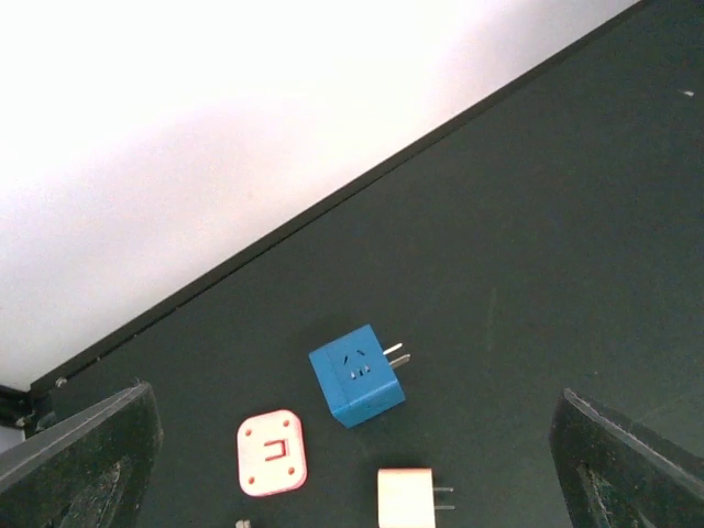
Question: Compute the distance along the gripper's forward axis from the finger tips to the plug at (358,380). Tell me briefly.
Answer: Close to 20.1 cm.

